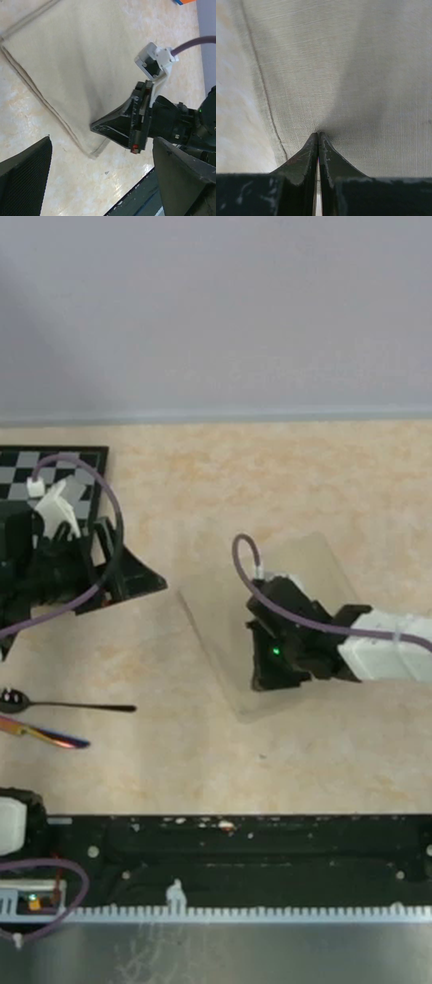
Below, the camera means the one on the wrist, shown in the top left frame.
In this image, how far are the gripper's fingertips from the napkin near <78, 62> (centimetres)? Roughly is fine. Format: JSON -> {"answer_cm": 24}
